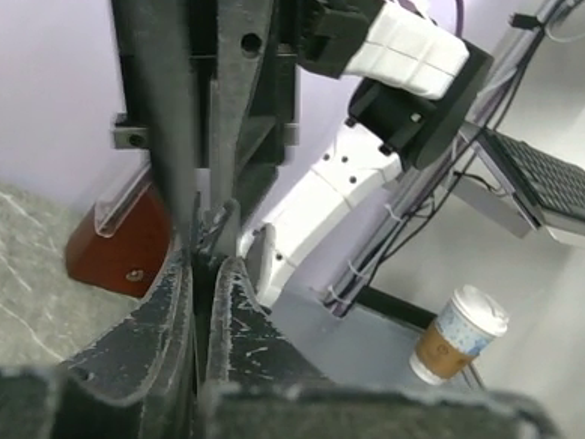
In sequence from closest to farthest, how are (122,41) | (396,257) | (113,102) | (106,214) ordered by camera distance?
(122,41), (106,214), (113,102), (396,257)

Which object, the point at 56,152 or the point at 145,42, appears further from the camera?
the point at 56,152

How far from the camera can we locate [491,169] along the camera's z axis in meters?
0.70

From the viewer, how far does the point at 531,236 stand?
107.4 centimetres

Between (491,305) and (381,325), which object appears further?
(381,325)

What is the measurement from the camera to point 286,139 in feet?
0.81

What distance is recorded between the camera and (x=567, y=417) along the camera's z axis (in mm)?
1290

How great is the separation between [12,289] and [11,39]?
0.32 meters

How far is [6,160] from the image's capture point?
0.78m

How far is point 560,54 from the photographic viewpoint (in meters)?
0.88

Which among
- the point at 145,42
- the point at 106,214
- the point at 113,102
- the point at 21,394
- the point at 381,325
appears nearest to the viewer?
the point at 21,394

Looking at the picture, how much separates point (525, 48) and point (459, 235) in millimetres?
409

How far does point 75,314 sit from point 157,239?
0.408 feet

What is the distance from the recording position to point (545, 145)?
0.96 meters

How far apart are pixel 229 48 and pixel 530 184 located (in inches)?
22.40

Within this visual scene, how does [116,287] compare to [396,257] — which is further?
[396,257]

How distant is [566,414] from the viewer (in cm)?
128.5

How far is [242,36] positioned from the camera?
19.6 centimetres

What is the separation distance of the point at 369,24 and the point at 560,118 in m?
0.70

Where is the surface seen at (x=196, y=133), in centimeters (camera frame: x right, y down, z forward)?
(-3.2, -2.8, 19.1)

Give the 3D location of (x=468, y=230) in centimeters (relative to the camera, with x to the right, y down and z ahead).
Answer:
(30.2, 1.9, 105.6)

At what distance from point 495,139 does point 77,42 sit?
530 mm

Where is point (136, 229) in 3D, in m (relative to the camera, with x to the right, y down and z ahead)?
(-0.181, 0.011, 0.666)
